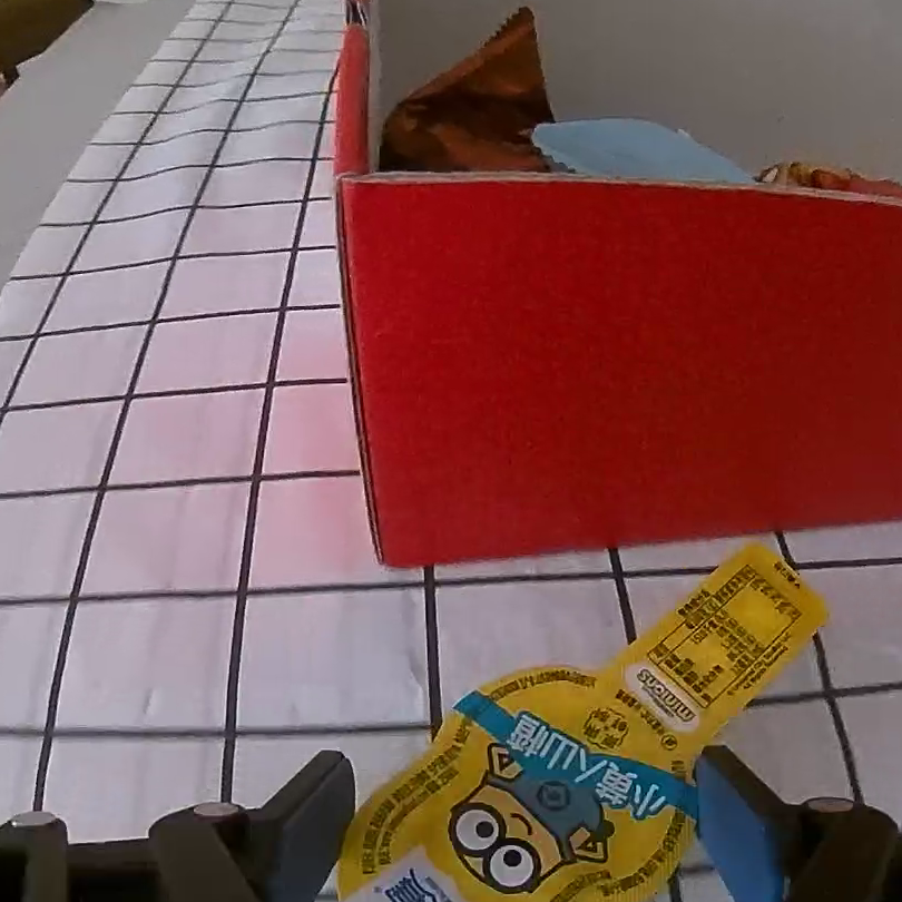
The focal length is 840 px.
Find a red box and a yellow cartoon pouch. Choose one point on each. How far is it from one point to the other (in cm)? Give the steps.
Red box: pixel (755, 381), depth ≈ 16.1 cm
Yellow cartoon pouch: pixel (532, 827), depth ≈ 14.1 cm
Offset across the image ≈ 9.5 cm
Depth offset = 16.1 − 14.1 = 2.0 cm
Straight-line distance = √(offset across the image² + depth offset²) = √(9.5² + 2.0²) = 9.7 cm
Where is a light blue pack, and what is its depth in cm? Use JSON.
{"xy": [623, 149], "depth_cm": 17.3}
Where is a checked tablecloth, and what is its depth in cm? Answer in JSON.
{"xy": [109, 517], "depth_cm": 20.9}
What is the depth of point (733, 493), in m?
0.20
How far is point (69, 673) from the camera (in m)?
0.18
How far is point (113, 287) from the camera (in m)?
0.27
